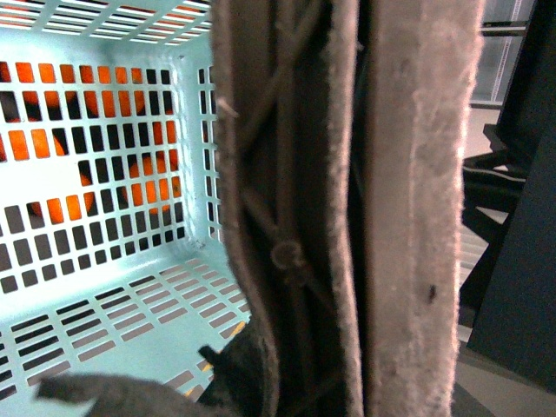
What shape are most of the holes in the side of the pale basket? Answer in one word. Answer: Rectangular
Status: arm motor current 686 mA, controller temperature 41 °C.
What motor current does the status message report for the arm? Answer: The arm motor current is reported as 686 mA.
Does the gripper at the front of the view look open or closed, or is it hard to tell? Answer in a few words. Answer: Hard to tell
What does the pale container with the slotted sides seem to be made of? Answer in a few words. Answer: Light-coloured plastic
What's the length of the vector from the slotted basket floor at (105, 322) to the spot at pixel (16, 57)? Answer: 0.202 metres.
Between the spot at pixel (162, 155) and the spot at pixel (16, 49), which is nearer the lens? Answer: The spot at pixel (16, 49).
